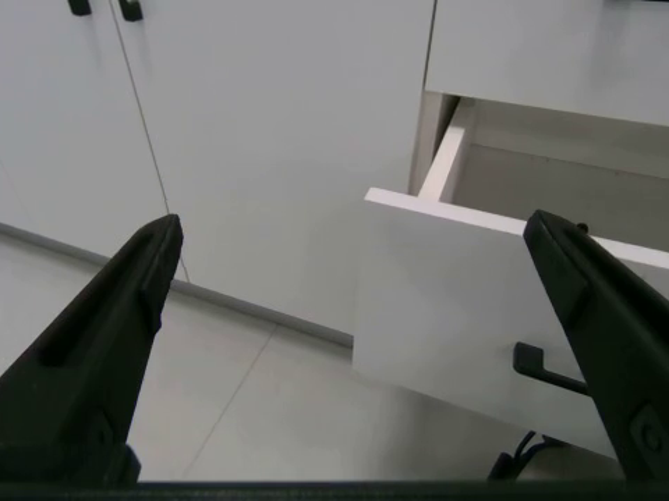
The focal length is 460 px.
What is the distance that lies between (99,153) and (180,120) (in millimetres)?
184

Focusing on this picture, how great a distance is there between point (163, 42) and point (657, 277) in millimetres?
543

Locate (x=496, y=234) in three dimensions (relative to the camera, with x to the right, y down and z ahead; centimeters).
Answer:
(10.5, -1.0, 29.8)

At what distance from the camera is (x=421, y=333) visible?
391mm

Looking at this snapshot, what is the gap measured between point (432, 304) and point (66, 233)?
2.547ft

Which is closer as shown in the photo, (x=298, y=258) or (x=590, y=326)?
(x=590, y=326)

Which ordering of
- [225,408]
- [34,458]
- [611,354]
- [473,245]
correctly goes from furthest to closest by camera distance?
[225,408]
[473,245]
[611,354]
[34,458]

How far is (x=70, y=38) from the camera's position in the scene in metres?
0.583

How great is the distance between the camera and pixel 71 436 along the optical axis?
69mm

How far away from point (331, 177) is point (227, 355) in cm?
40.5

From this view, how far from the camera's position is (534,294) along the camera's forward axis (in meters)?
0.319

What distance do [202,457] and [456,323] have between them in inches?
20.09

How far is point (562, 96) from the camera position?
0.429 m

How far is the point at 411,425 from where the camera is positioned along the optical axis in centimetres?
71.7

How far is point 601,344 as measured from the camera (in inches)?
3.92

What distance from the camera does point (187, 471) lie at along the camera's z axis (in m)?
0.675

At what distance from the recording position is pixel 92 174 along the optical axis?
725mm

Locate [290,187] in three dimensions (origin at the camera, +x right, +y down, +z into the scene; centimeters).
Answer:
(-5.8, -8.3, 59.8)

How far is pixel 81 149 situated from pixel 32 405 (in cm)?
74.3

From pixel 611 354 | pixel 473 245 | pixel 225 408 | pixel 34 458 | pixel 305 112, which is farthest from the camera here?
pixel 225 408

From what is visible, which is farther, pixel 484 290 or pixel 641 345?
pixel 484 290

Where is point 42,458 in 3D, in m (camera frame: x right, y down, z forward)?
(-0.042, 0.030, 0.064)

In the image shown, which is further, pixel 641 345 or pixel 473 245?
pixel 473 245
